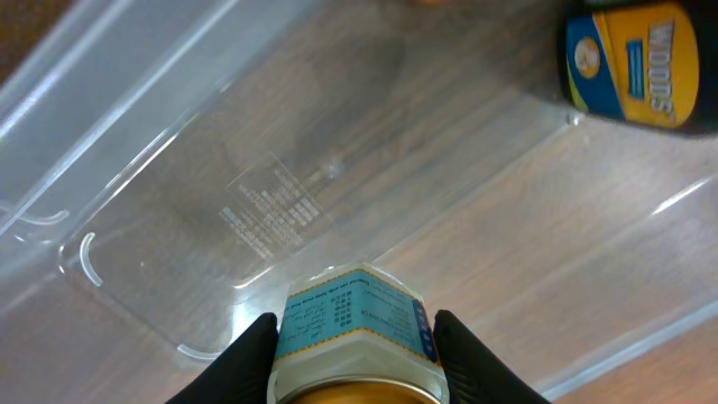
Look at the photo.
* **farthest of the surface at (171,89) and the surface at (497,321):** The surface at (497,321).
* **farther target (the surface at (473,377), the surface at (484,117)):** The surface at (484,117).
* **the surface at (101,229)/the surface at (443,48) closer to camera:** The surface at (443,48).
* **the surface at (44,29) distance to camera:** 152 mm.
